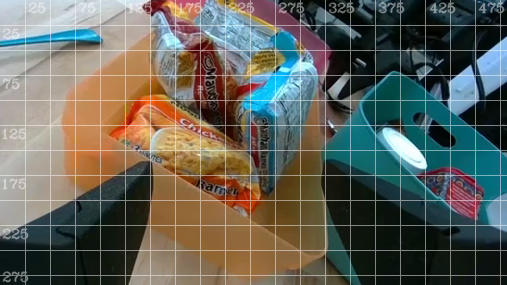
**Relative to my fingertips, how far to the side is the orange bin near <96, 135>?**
Left by 3.0 in.

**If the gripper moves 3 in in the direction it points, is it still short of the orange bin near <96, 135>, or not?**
No.

